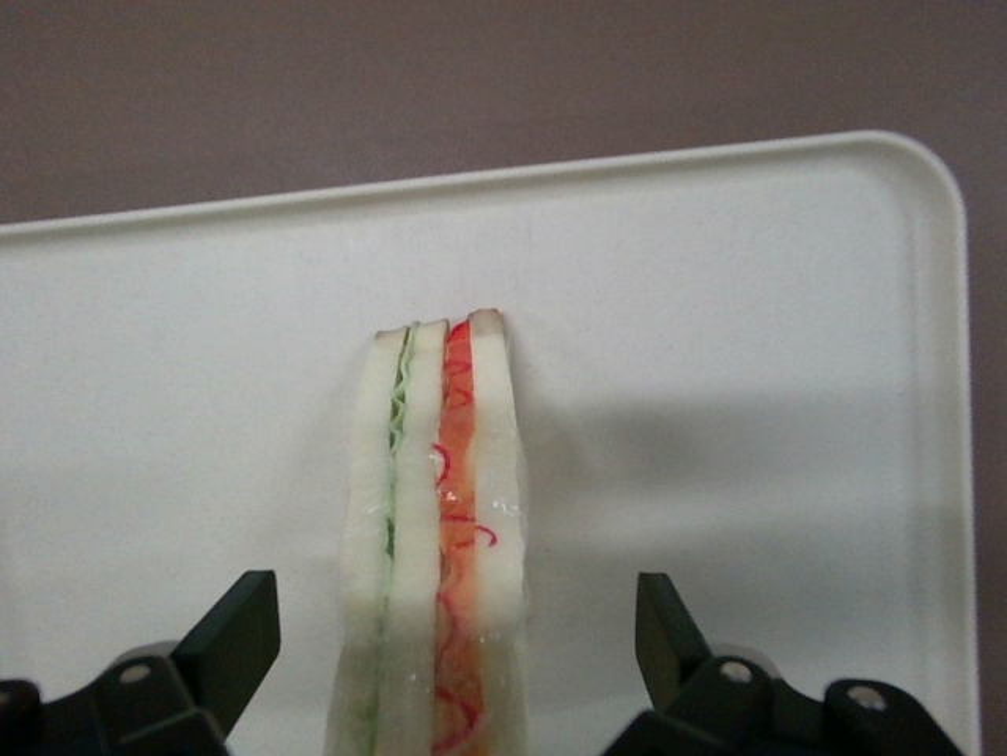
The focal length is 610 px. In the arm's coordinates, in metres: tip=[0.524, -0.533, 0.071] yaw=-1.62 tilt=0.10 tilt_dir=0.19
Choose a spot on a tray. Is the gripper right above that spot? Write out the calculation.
Tray: pixel (756, 396)
Going straight down, the gripper lands at: (462, 581)
Error right in the image ≈ 0.103 m
Error up in the image ≈ 0.043 m
Image right, in the arm's axes = (cos(yaw), sin(yaw)) = (cos(-1.62), sin(-1.62)) = (-0.049, -0.999)
Image up, in the arm's axes = (-sin(yaw), cos(yaw)) = (0.999, -0.049)
Move = error right × image right + error up × image up = 0.103 × (-0.049, -0.999) + 0.043 × (0.999, -0.049) = (0.038, -0.105) m
Target = tip + move = (0.524, -0.533) + (0.038, -0.105) = (0.562, -0.638) m
Length of the move = √(0.038² + (-0.105)²) = 0.112 m
Lined up (within 0.02 m)? 0.112 ≥ 0.02, so no
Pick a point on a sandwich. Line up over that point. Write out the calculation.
Sandwich: pixel (438, 537)
Going straight down, the gripper lands at: (462, 581)
Error right in the image ≈ -0.005 m
Error up in the image ≈ 0.016 m
Image right, in the arm's axes = (cos(yaw), sin(yaw)) = (cos(-1.62), sin(-1.62)) = (-0.049, -0.999)
Image up, in the arm's axes = (-sin(yaw), cos(yaw)) = (0.999, -0.049)
Move = error right × image right + error up × image up = -0.005 × (-0.049, -0.999) + 0.016 × (0.999, -0.049) = (0.016, 0.004) m
Target = tip + move = (0.524, -0.533) + (0.016, 0.004) = (0.540, -0.529) m
Length of the move = √(0.016² + 0.004²) = 0.016 m
Lined up before moving (within 0.02 m)? 0.016 < 0.02, so yes
